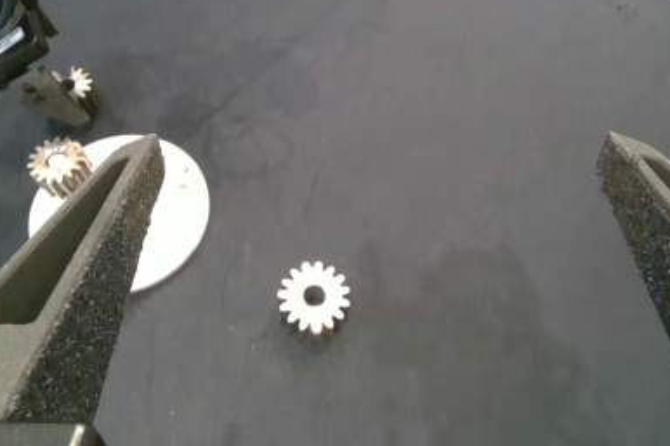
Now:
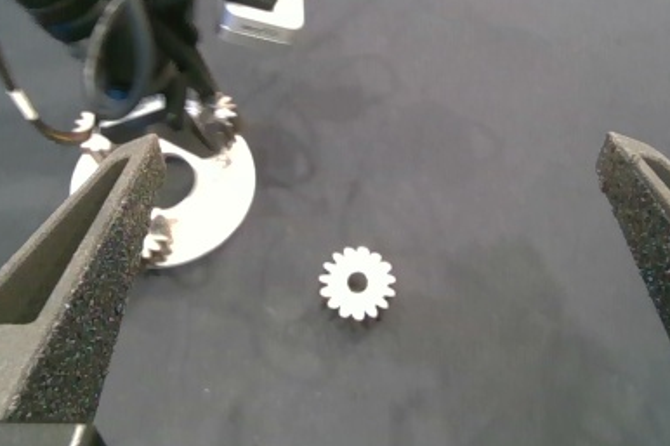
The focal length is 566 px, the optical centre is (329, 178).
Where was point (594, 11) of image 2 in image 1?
[530, 22]
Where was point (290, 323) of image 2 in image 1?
[251, 340]
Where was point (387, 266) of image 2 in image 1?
[342, 278]
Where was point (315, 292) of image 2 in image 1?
[274, 308]
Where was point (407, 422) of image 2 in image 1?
[370, 429]
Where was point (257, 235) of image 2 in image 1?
[216, 255]
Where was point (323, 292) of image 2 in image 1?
[282, 307]
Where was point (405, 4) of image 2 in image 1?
[350, 23]
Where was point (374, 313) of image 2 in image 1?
[331, 324]
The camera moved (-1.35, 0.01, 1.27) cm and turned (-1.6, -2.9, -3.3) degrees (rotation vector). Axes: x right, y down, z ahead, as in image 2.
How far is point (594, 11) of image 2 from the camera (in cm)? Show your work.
In image 1: (530, 22)
Lens distortion: small
Corrected for the turn = (530, 22) rotated by (1.6, 2.9, 3.3) degrees = (574, 15)
Disparity in x = 574 - 594 = -20 px
Pixels from centre = 574 - 329 = 245 px
Depth = (focal length * move right - pixels from centre * move ahead) / disparity = (566 * (-1.35) - 245 * 1.27) / (-20) = (-764.1 - 311.15) / (-20) = -1075.25 / (-20) = 53.8 cm
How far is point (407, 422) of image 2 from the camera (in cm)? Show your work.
In image 1: (370, 429)
Lens distortion: small
Corrected for the turn = (370, 429) rotated by (1.6, 2.9, 3.3) degrees = (384, 414)
Disparity in x = 384 - 407 = -23 px
Pixels from centre = 384 - 329 = 55 px
Depth = (focal length * move right - pixels from centre * move ahead) / disparity = (566 * (-1.35) - 55 * 1.27) / (-23) = (-764.1 - 69.85) / (-23) = -833.95 / (-23) = 36.3 cm
